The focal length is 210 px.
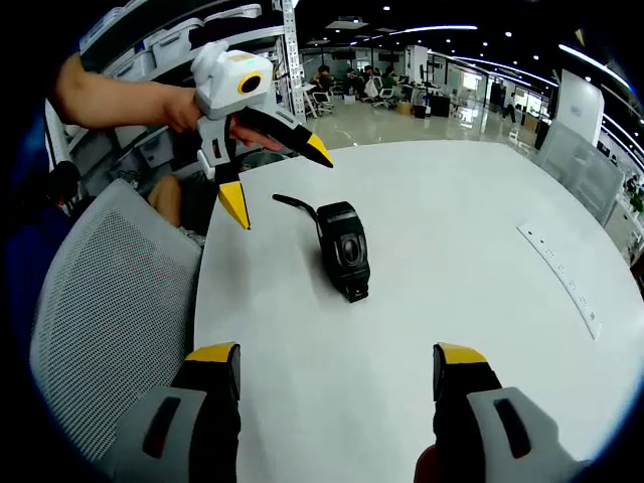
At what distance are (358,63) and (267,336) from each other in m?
6.505

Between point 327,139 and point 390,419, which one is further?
point 327,139

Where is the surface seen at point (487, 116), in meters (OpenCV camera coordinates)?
(4.196, -3.492, 3.721)

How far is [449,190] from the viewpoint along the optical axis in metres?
0.387

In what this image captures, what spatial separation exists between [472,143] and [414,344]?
788 millimetres

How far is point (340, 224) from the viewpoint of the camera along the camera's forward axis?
219 mm

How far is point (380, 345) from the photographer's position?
20.2cm

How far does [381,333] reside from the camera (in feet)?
0.693

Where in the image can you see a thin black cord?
[291, 202]

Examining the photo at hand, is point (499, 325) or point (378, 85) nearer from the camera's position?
point (499, 325)

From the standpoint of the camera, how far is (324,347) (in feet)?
0.678

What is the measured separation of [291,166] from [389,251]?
0.352 meters

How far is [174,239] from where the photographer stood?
286 millimetres

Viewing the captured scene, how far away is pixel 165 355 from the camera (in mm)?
187

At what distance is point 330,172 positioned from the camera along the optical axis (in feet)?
1.515

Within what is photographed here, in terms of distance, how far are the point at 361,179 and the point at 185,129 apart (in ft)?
1.125

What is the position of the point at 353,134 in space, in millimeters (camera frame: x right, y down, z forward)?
(362, -1744, 2974)

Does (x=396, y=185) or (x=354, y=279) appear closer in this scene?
(x=354, y=279)
